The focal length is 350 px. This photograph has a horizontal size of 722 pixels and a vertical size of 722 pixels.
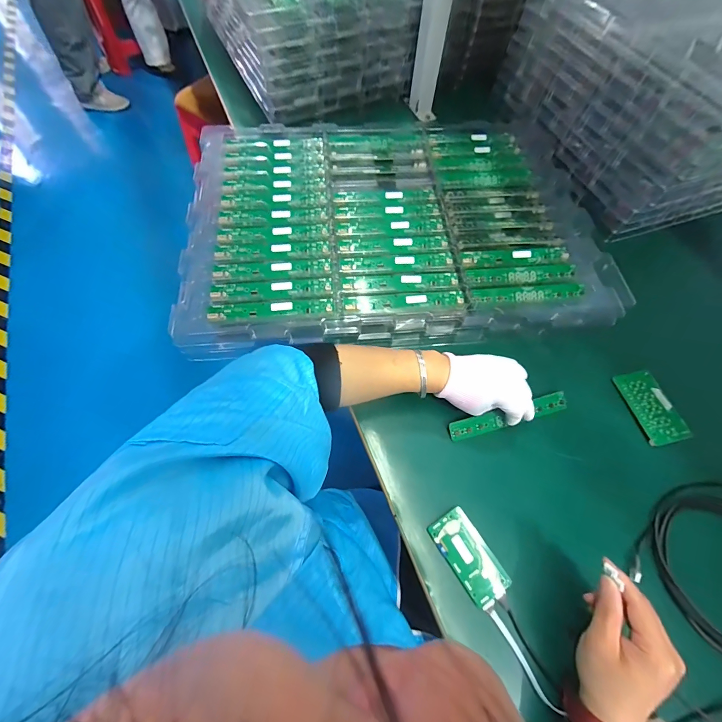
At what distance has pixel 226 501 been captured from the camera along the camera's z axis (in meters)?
0.193

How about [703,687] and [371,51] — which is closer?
[703,687]

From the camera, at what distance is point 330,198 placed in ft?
1.945

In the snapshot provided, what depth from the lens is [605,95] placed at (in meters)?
0.573

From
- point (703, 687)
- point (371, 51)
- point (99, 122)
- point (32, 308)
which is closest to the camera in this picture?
point (703, 687)

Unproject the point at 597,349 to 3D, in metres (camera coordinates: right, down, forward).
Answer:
(0.358, -0.018, 0.523)

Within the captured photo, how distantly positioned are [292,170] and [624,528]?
739 mm

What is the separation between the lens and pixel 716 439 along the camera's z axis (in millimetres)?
814

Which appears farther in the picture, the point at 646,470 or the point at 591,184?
the point at 591,184

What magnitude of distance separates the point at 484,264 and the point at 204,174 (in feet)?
1.613

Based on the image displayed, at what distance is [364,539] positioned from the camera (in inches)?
20.13

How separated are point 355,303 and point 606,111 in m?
0.541

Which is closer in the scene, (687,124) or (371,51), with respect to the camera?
(687,124)

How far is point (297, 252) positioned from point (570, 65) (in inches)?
22.93

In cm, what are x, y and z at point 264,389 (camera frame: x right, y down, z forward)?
(-8.5, 2.5, 30.5)

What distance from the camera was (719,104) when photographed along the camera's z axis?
0.445 metres

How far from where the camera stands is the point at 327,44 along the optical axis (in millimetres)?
650

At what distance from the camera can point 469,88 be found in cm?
82.8

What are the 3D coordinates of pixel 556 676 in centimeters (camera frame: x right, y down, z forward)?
(20.3, 32.7, 35.8)

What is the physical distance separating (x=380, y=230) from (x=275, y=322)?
0.233 meters

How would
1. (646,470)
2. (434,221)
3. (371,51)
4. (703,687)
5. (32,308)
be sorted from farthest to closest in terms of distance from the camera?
(32,308), (371,51), (434,221), (646,470), (703,687)

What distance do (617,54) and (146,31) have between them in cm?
236.9

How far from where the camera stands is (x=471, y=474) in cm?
46.2
